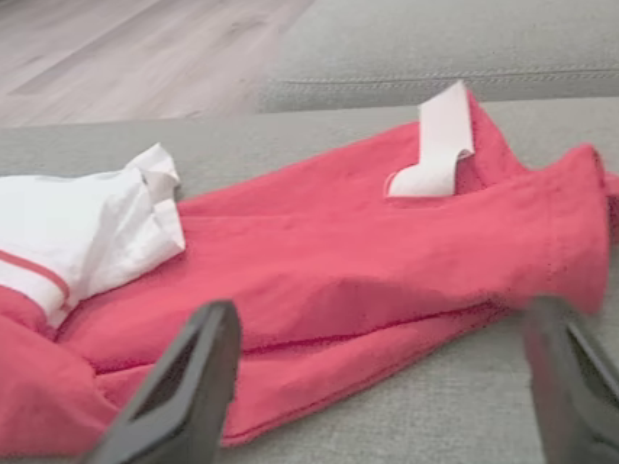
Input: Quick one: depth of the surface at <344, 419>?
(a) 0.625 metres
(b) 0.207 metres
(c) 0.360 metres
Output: b
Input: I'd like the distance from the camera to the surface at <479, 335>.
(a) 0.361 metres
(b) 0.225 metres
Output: b
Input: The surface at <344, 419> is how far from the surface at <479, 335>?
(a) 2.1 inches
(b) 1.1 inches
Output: a
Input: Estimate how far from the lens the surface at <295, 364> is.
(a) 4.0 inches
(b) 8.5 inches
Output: b
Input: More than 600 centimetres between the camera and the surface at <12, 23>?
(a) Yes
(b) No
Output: b
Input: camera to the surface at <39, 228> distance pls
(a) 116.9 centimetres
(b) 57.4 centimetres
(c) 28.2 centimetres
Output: c
